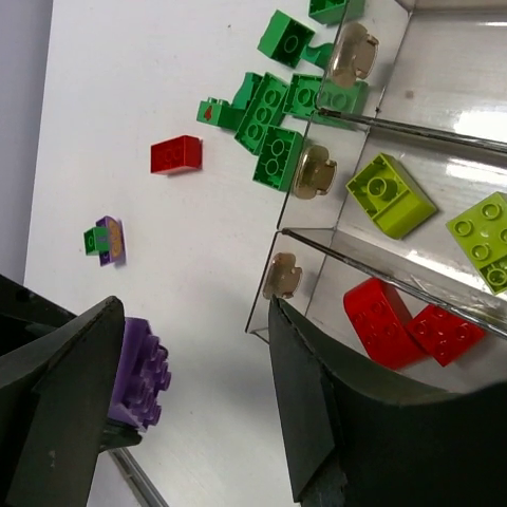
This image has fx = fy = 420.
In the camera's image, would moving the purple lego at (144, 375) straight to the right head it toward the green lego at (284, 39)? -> yes
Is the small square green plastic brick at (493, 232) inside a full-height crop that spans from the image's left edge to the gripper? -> no
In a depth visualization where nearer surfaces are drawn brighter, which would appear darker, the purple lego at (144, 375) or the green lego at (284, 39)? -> the green lego
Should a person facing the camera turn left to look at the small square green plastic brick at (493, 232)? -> yes
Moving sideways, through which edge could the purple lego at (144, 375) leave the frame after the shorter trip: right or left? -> left
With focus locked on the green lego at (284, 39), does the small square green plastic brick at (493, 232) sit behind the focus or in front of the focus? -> in front of the focus
